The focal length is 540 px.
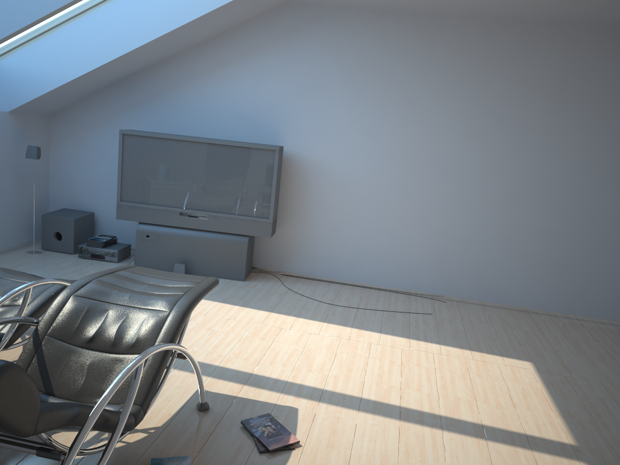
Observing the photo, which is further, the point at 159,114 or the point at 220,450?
the point at 159,114

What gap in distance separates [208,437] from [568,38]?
191 inches

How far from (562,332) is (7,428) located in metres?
4.90

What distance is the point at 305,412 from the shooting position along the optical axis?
3.21 m

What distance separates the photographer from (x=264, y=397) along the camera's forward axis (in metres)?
3.33

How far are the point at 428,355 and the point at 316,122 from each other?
2757 mm

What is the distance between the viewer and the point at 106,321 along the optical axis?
273cm

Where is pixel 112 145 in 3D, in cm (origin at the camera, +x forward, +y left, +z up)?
(622, 229, 101)

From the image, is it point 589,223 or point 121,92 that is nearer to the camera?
point 589,223

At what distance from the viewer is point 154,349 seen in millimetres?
2319

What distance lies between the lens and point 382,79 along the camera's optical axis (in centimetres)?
555

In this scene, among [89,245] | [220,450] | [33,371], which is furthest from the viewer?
[89,245]

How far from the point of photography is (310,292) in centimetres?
556

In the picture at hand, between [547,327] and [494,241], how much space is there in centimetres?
100

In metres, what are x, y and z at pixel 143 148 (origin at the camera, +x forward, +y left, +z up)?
(5.60, 1.73, 0.88)

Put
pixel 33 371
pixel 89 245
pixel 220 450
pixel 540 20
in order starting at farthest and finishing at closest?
1. pixel 89 245
2. pixel 540 20
3. pixel 220 450
4. pixel 33 371

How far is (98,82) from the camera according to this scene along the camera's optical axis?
5.83 m

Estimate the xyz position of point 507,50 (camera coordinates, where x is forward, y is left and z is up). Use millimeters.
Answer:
(5296, -1950, 1795)

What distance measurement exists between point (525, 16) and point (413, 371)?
3.60 meters

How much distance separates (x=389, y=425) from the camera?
316 centimetres

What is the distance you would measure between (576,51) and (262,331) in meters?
4.00

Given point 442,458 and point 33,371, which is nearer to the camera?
point 33,371

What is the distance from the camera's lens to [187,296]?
288 centimetres
